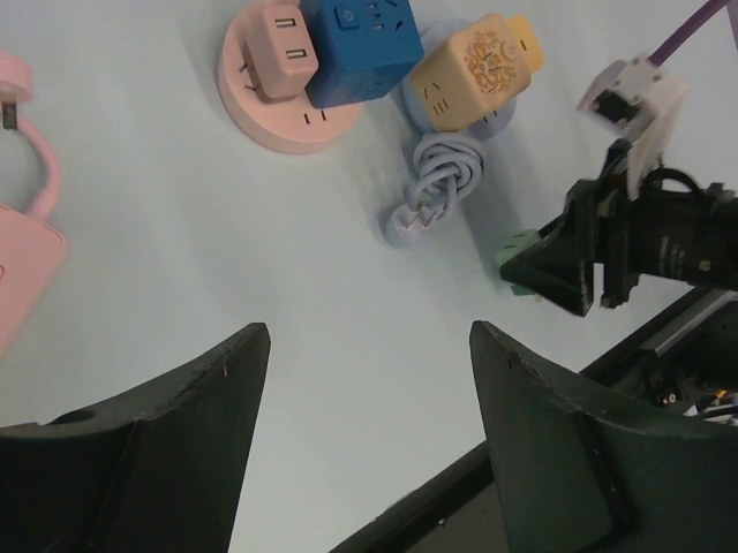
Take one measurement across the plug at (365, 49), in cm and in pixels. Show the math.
Actual size ≈ 6.5 cm
Opposite edges: (318, 53), (421, 45)
Size in the image = √((421 − 318)² + (53 − 45)²) = 103 px
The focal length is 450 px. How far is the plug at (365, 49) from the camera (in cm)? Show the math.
Distance from the camera = focal length × actual size / size in the image = 450 × 6.5 / 103 = 28.4 cm
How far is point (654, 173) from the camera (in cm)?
27.8
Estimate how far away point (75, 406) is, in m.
0.27
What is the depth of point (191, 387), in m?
0.09
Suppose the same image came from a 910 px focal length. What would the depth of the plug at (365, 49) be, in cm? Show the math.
Distance from the camera = focal length × actual size / size in the image = 910 × 6.5 / 103 = 57.4 cm
